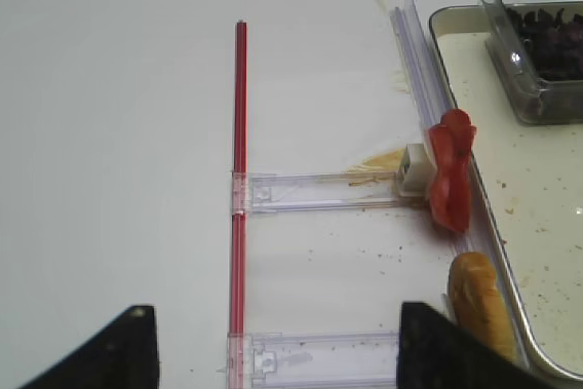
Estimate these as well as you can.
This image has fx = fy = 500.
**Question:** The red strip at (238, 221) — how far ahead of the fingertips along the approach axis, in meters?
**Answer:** 0.257 m

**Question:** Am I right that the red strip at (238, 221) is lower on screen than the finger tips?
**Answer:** no

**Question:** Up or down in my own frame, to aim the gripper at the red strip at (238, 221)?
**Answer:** down

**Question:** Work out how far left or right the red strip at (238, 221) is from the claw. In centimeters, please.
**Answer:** left: 2.6 cm

